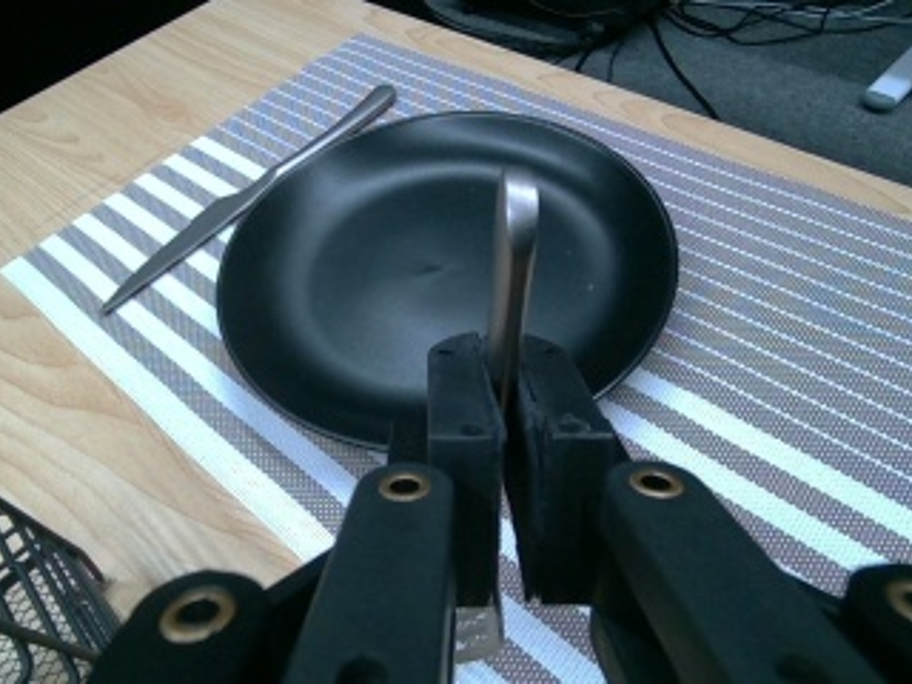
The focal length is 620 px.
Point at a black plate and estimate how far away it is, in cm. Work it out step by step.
Location: (354, 269)
Endpoints: (220, 325), (666, 216)
Size in pixels = sqrt((666 - 220)**2 + (325 - 216)**2) = 459 px
Physical size ~ 20.8 cm
Distance from the camera = focal length * physical size / size in pixels = 620 * 20.8 / 459 = 28.1 cm
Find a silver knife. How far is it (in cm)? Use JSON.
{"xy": [212, 220], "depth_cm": 35.3}
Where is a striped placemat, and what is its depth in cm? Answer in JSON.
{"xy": [833, 380], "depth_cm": 25.4}
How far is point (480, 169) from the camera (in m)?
0.339
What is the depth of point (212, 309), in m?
0.317
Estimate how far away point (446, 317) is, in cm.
28.7
